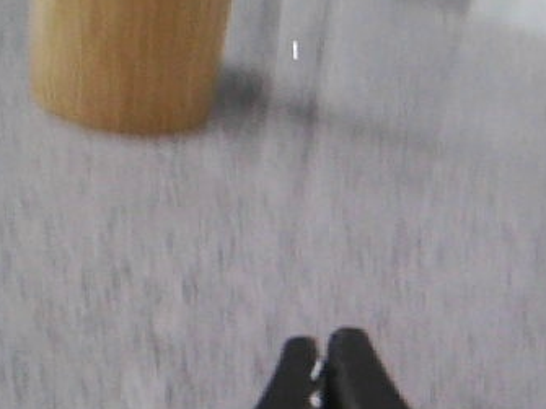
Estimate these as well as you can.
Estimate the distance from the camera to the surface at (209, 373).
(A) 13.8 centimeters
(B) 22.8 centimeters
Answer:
(B)
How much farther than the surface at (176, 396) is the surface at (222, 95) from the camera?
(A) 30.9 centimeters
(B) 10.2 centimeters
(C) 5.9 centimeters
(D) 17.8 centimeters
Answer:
(D)
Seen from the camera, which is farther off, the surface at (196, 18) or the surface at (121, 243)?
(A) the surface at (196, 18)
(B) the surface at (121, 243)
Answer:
(A)
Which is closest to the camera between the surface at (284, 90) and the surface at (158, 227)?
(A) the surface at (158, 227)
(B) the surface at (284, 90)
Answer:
(A)
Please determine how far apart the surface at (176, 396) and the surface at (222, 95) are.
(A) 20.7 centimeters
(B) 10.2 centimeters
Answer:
(A)
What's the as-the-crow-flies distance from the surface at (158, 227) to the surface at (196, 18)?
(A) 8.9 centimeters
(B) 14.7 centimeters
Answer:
(A)
